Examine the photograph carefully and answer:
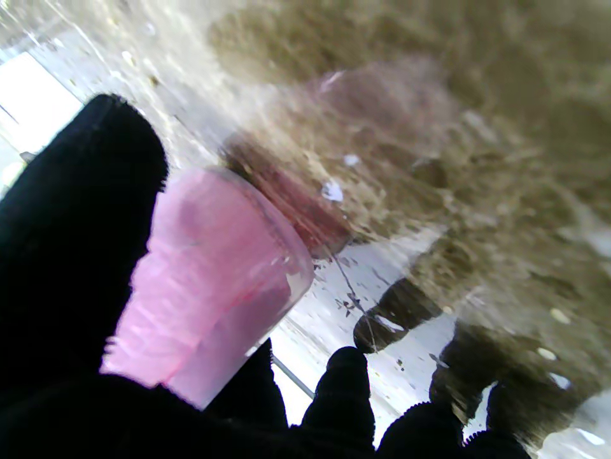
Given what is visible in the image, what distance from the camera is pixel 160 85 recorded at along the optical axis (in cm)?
10.0

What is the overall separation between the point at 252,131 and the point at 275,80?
0.021m

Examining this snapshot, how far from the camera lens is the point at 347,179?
0.071 meters

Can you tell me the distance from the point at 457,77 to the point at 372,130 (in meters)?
0.017

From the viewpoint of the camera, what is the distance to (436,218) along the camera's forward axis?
0.061 meters

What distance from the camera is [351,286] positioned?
0.116 meters

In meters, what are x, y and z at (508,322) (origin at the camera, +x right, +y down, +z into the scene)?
(0.042, 0.019, 0.070)

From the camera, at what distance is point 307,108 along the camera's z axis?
2.46 inches

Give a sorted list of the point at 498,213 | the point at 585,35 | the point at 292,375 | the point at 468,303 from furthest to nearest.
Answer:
the point at 292,375 → the point at 468,303 → the point at 498,213 → the point at 585,35

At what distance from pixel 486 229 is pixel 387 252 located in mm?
30

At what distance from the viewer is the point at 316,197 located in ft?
0.283

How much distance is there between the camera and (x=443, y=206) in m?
0.057

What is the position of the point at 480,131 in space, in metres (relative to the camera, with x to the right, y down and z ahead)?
(0.022, -0.012, 0.043)

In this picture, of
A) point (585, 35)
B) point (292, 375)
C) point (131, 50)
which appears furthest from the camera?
point (292, 375)

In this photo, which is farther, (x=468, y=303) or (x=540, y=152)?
(x=468, y=303)

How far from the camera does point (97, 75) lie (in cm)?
13.3

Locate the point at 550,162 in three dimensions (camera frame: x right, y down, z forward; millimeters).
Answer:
(28, -8, 39)

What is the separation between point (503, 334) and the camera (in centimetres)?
7.4

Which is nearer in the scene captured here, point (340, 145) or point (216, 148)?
point (340, 145)

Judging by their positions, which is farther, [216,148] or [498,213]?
[216,148]

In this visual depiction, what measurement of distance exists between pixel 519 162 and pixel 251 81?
1.97 inches
